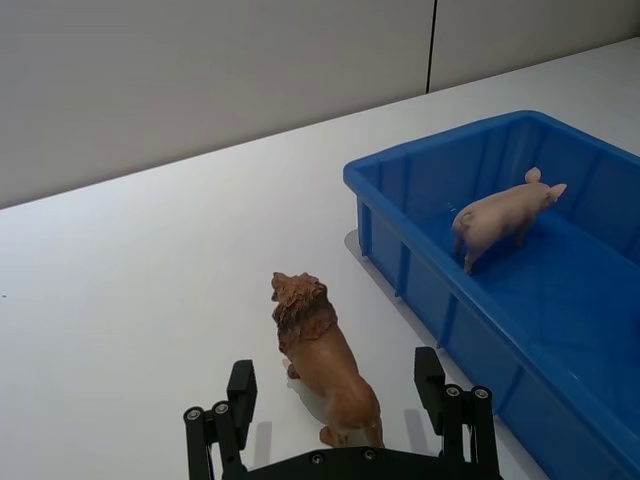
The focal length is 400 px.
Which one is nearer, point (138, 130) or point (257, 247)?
point (257, 247)

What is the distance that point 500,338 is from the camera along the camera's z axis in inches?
6.46

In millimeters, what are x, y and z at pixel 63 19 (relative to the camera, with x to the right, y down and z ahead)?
(-220, -183, 332)

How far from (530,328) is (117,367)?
10.00 inches

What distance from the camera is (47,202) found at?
0.379 m

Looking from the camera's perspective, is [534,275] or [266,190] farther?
[266,190]

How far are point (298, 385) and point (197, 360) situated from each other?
6.5 centimetres

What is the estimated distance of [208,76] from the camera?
1.342 ft

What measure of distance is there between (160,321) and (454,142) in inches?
9.56

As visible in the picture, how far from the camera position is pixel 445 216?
325 mm

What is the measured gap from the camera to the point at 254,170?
405mm

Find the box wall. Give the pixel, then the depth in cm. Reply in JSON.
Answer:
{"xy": [410, 285], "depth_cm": 24.7}

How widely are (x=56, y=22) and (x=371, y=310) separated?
0.352m

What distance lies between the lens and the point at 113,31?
13.86 inches

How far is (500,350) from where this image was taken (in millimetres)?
178

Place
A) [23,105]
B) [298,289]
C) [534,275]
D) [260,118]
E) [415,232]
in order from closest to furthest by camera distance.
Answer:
1. [298,289]
2. [415,232]
3. [534,275]
4. [23,105]
5. [260,118]

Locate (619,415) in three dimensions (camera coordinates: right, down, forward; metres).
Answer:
(0.152, 0.092, 0.199)

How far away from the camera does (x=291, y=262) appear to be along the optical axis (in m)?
0.301
